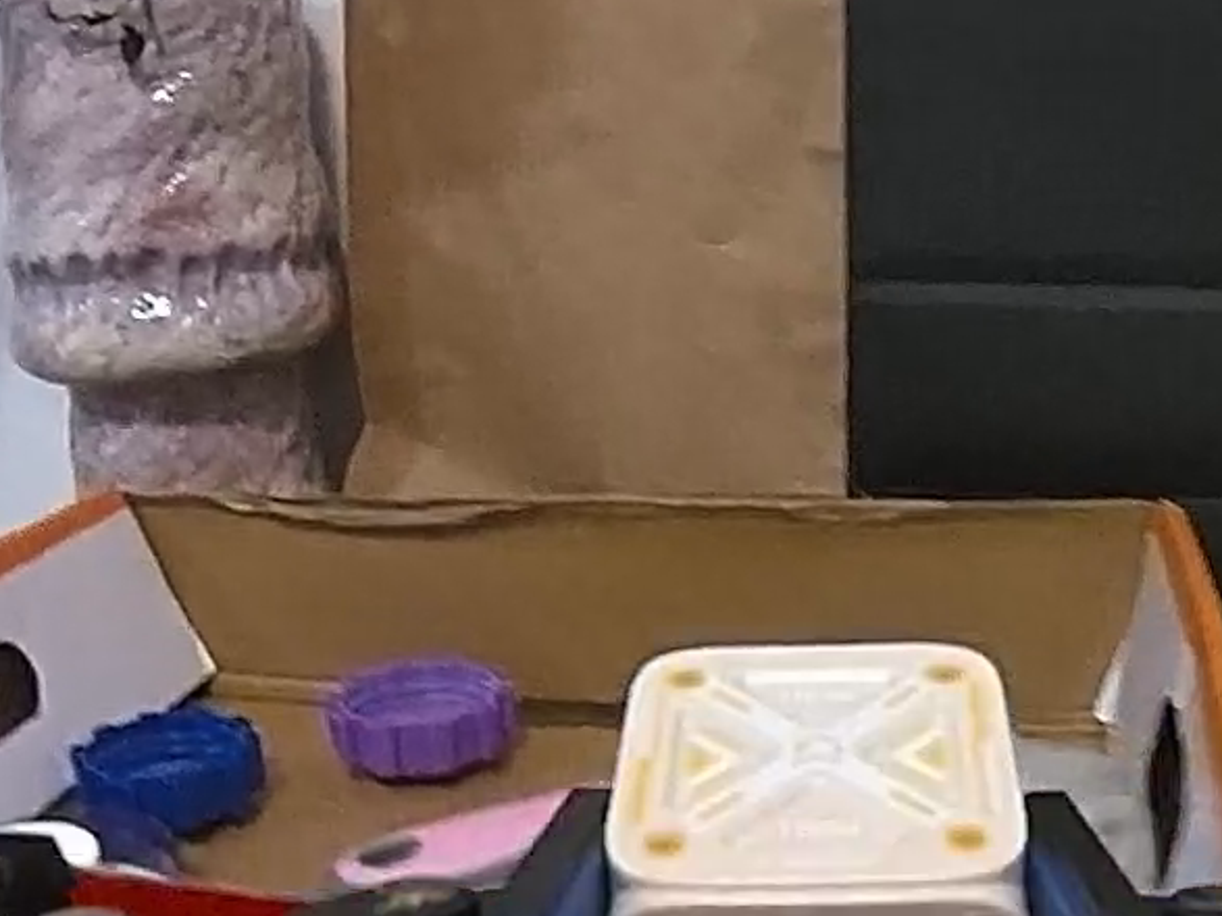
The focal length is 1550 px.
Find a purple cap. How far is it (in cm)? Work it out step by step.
Location: (417, 719)
Edge pixels: (328, 728), (517, 712)
Size in pixels = √((517 - 328)² + (728 - 712)²) = 190 px
Real size ≈ 5.4 cm
Depth = focal length · real size / size in pixels = 1550 · 5.4 / 190 = 44.1 cm
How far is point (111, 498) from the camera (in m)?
0.458
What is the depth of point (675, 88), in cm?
51.2
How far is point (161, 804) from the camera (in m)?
0.374
